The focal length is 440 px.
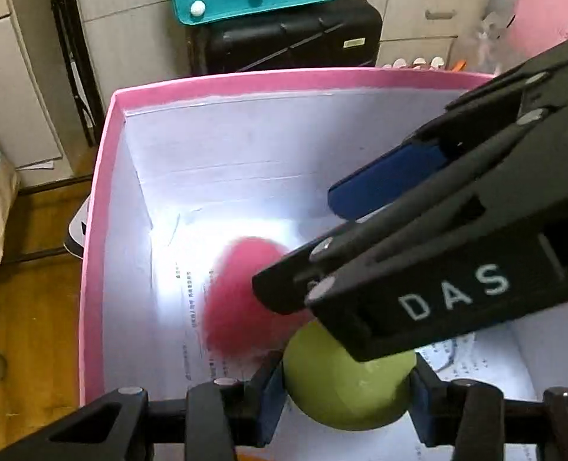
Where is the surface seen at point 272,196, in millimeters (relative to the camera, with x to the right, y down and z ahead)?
(-7, -20, 252)

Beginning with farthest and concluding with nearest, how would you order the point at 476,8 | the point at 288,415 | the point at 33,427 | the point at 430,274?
the point at 476,8, the point at 33,427, the point at 288,415, the point at 430,274

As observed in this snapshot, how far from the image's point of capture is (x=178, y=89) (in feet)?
0.613

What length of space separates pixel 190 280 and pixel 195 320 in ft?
0.083

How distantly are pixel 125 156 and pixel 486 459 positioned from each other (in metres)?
0.185

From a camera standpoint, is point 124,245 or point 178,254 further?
point 178,254

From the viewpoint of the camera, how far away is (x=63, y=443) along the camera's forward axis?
0.067 meters

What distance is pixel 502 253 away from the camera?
60 millimetres

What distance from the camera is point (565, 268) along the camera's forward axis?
57 millimetres

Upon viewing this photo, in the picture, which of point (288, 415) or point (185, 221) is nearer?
point (288, 415)

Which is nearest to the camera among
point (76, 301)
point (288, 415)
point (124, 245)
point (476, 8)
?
point (124, 245)

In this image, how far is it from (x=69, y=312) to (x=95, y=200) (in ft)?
3.081

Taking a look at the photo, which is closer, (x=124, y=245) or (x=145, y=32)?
(x=124, y=245)

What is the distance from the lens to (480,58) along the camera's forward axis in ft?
3.496

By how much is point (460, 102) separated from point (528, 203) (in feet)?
0.360

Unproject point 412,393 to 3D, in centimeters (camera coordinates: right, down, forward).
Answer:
(3.6, 4.7, 11.6)

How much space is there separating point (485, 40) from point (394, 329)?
122.6 centimetres

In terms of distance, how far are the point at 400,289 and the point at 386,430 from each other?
15.7cm

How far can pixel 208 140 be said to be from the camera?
0.212m

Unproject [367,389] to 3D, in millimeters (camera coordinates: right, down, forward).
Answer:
(23, 44, 115)

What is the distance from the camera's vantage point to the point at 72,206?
44.13 inches

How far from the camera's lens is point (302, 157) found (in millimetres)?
232

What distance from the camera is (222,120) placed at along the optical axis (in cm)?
20.5
